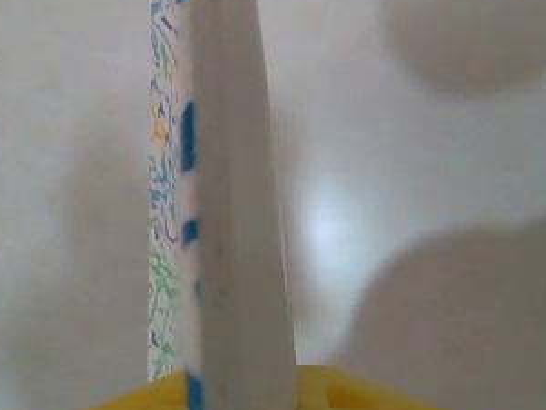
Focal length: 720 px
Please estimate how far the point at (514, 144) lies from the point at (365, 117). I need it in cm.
9.3 cm
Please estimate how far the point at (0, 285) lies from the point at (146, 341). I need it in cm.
13.8 cm
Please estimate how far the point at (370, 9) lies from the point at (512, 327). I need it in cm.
22.4 cm
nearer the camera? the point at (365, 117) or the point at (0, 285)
the point at (365, 117)
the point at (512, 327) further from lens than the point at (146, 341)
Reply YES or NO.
NO
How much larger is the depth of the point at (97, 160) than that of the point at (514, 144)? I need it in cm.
9.1 cm
